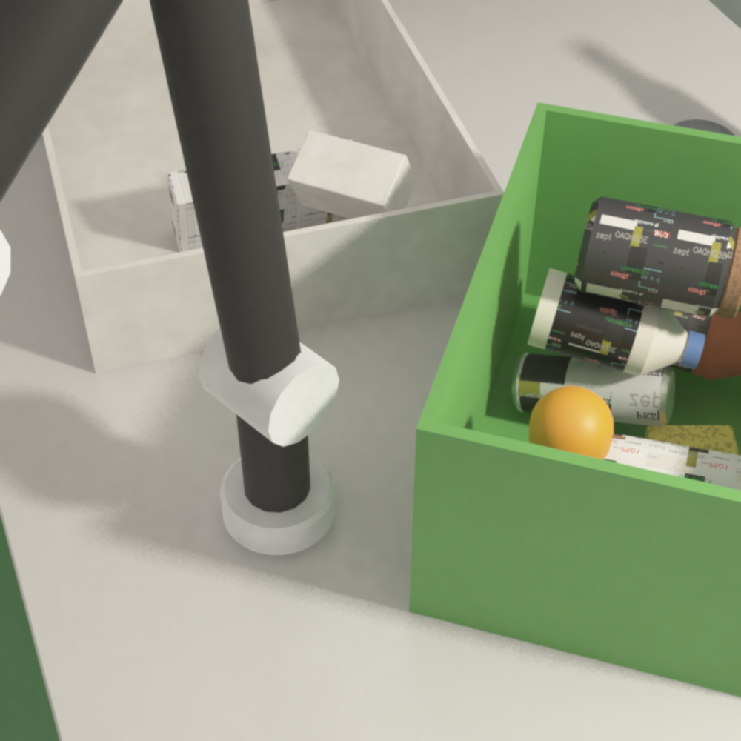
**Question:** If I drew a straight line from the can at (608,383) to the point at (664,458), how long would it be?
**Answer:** The segment joining the can at (608,383) and the point at (664,458) has a length of 0.114 m.

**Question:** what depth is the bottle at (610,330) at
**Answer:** In this image, the depth of the bottle at (610,330) is roughly 1.066 m.

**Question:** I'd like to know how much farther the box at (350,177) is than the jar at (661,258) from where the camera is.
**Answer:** Depth-wise, the box at (350,177) exceeds the jar at (661,258) by 0.214 m.

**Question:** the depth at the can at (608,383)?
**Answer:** In this image, the depth of the can at (608,383) is roughly 1.115 m.

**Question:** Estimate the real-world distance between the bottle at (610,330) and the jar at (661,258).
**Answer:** Between the bottle at (610,330) and the jar at (661,258), the distance is 0.083 m.

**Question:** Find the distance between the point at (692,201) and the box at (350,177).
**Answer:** From the point at (692,201) to the box at (350,177) it is 0.312 m.

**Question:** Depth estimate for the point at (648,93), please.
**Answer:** In this image, the depth of the point at (648,93) is roughly 1.546 m.

